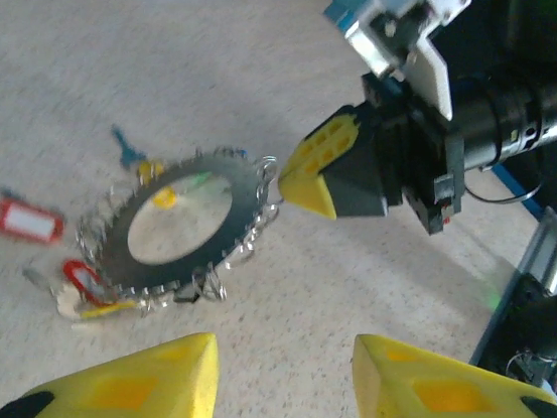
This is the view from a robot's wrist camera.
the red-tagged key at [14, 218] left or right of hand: left
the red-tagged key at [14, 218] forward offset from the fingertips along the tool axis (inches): 7.1
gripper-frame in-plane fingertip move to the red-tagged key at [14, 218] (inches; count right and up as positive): -7.9, -2.4
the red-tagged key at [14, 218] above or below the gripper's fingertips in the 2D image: above
